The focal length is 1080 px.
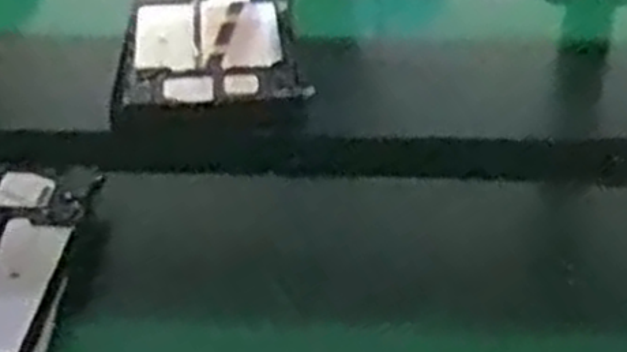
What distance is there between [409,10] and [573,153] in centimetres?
35.3

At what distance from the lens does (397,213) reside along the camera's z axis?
0.800 metres

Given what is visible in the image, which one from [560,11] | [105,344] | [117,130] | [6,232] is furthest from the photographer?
[560,11]

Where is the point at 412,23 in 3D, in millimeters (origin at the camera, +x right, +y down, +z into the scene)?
(100, -155, 1116)

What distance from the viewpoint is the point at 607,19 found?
1086mm

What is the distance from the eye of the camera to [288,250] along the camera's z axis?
76.9cm

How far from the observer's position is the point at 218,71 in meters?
0.934

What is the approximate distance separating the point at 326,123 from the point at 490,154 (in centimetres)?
13.3

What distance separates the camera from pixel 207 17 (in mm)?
1036

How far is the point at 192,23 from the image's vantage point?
1028 millimetres

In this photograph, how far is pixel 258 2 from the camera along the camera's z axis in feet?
3.479

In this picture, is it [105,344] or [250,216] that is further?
[250,216]

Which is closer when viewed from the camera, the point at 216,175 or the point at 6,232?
the point at 6,232

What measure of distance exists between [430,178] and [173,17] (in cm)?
33.4

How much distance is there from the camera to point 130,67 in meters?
0.921

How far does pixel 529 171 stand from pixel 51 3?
57.3 cm

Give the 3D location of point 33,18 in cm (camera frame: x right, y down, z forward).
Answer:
(-29.4, -16.6, 111.5)

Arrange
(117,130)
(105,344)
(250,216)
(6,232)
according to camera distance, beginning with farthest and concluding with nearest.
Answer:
(117,130)
(250,216)
(6,232)
(105,344)

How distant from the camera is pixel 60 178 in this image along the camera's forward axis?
77.5cm

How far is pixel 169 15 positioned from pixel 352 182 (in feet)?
0.998

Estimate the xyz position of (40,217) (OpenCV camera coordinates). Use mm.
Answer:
(-191, 29, 743)

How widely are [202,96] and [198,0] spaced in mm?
175

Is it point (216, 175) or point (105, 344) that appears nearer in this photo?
point (105, 344)
